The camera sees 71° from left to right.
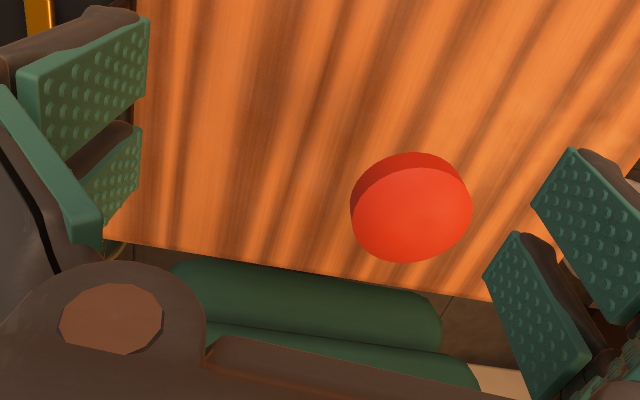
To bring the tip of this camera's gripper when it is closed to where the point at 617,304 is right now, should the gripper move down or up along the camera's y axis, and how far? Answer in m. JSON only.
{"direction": "down", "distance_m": 0.031}

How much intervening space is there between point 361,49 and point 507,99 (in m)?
0.138

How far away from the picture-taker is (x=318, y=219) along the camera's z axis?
0.462 metres

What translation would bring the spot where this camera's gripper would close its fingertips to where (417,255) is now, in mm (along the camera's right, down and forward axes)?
(69, 53, 219)

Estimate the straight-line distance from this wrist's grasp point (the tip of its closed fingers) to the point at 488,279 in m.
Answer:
0.061

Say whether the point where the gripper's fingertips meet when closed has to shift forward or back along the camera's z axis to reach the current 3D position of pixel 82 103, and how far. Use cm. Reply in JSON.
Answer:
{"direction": "back", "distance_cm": 4.1}

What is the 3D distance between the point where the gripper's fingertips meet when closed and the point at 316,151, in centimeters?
28.9

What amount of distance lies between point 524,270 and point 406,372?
3.025 feet

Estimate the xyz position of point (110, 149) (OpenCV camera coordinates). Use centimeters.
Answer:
(-5.2, -1.3, 11.2)

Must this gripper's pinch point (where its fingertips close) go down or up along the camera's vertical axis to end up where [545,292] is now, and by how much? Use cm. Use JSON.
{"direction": "down", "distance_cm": 3.4}

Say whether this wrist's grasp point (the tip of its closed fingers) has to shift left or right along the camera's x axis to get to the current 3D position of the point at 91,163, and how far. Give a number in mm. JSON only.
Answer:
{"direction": "left", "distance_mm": 60}

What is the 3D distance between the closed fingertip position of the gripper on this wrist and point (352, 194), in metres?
0.214

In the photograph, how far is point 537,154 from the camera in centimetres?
42.5

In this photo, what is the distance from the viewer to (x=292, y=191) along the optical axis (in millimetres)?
440

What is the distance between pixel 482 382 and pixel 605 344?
6.442 feet

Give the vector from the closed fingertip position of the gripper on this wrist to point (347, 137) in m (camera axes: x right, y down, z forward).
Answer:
(0.019, -0.047, 0.279)

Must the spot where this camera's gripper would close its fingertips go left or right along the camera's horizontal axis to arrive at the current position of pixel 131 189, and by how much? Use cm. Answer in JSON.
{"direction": "left", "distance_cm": 6.1}

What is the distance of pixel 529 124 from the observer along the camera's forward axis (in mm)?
407

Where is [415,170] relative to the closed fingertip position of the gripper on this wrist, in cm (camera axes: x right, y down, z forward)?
(6.0, -1.1, 18.1)

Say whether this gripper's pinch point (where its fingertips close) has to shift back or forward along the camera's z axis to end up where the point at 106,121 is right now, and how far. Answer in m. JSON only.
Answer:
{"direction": "back", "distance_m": 0.030}
